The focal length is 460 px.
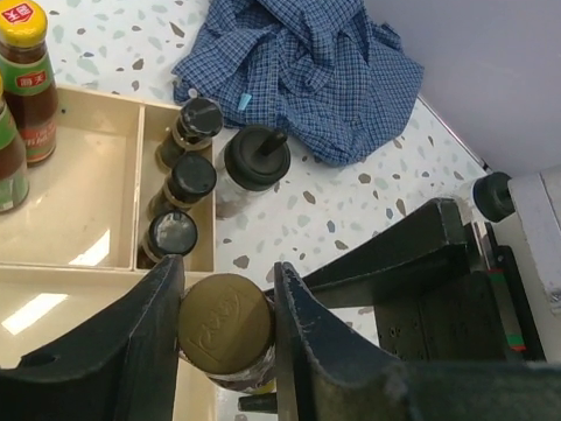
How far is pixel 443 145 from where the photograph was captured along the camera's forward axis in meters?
0.730

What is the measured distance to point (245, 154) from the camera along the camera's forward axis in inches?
16.71

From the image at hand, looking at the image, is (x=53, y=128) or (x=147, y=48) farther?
(x=147, y=48)

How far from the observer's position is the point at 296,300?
0.338ft

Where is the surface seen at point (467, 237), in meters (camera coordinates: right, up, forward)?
(0.076, -0.011, 0.190)

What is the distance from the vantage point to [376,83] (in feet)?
2.281

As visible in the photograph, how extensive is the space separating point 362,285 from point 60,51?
0.447 meters

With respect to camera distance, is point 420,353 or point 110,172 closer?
point 420,353

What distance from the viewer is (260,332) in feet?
0.402

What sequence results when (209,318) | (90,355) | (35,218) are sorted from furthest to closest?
(35,218) → (209,318) → (90,355)

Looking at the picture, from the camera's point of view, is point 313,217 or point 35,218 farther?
point 313,217

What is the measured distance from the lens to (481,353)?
0.176 m

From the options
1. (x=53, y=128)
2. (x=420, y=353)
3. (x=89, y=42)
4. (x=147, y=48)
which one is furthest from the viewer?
(x=147, y=48)

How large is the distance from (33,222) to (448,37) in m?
0.641

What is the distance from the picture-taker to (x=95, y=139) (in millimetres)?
472

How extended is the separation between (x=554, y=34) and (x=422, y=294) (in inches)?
22.98

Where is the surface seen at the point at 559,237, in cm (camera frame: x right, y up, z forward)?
(7.5, -0.7, 12.7)

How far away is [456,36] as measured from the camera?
70.2cm

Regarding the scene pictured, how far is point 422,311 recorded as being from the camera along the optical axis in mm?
215

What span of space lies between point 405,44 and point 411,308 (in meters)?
0.640

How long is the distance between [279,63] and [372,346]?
1.754 ft

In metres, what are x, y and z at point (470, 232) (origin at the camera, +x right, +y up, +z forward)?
(0.078, -0.009, 0.191)

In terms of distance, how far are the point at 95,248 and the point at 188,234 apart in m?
0.127
